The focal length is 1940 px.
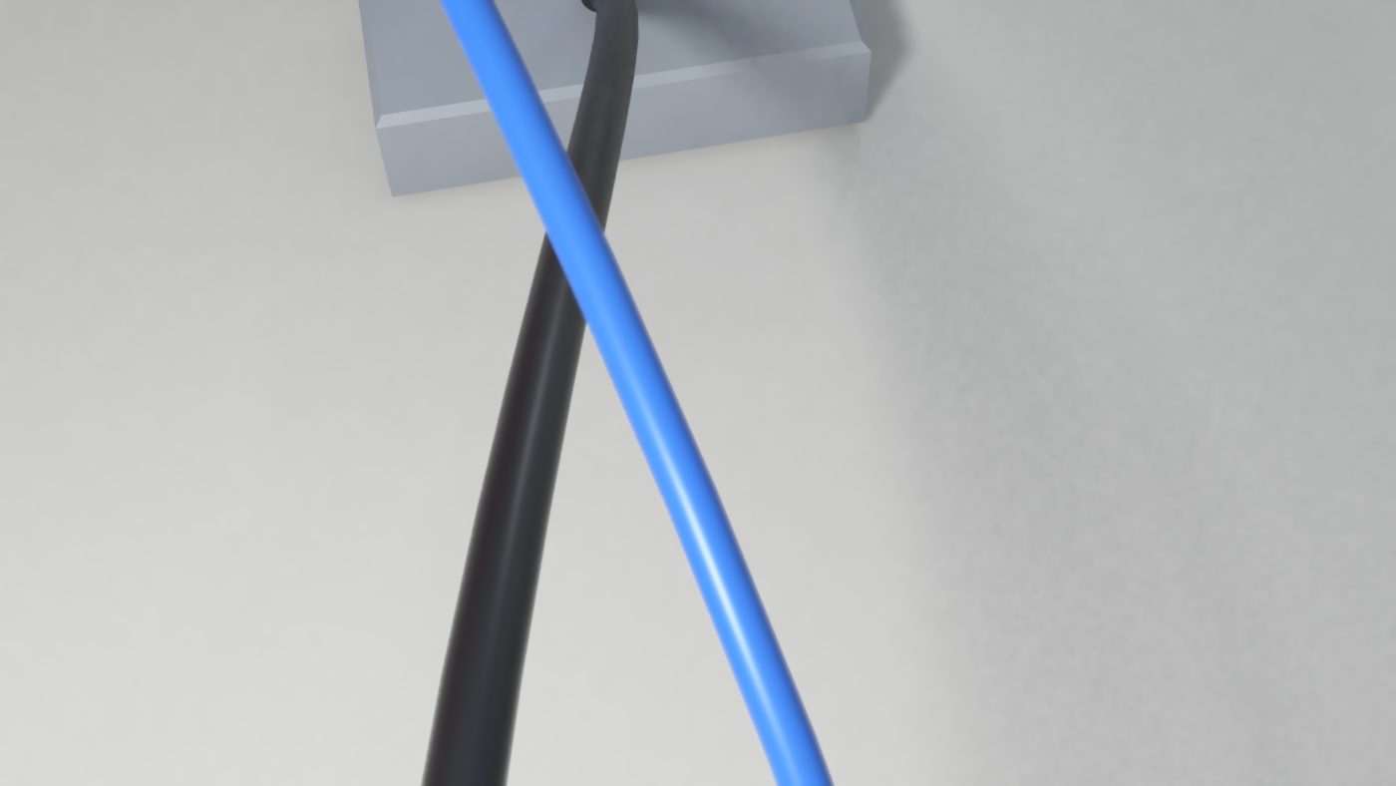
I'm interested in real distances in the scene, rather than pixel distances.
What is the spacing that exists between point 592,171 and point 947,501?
15.4 cm

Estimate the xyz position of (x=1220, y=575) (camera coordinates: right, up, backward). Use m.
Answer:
(0.110, -0.038, -0.411)

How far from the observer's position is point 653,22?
45.3cm

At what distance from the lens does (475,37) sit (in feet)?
0.686

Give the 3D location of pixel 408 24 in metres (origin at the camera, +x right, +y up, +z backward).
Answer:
(-0.068, 0.086, -0.453)

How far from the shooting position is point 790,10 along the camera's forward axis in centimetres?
45.4

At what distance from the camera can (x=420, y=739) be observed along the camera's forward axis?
1.293ft

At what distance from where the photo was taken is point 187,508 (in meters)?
0.422

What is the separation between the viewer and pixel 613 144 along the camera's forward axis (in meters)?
0.310

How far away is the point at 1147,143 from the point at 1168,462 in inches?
3.47

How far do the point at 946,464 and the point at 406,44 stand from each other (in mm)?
157

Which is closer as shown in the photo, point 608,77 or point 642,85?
point 608,77

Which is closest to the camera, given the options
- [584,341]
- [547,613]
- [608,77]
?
[608,77]

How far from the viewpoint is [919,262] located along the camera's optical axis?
0.453 metres

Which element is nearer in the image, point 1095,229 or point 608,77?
point 608,77

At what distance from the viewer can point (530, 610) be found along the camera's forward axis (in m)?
0.216

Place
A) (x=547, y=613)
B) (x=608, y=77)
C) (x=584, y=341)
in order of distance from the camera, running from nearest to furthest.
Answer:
(x=608, y=77)
(x=547, y=613)
(x=584, y=341)

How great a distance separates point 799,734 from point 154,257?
305 mm

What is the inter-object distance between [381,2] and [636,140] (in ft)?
0.223

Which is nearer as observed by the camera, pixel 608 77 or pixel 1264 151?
pixel 608 77

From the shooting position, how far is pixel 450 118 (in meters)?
0.442

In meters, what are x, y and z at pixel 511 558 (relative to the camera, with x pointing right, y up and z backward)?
(-0.021, -0.019, -0.218)

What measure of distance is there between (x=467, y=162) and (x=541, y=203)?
0.848 feet
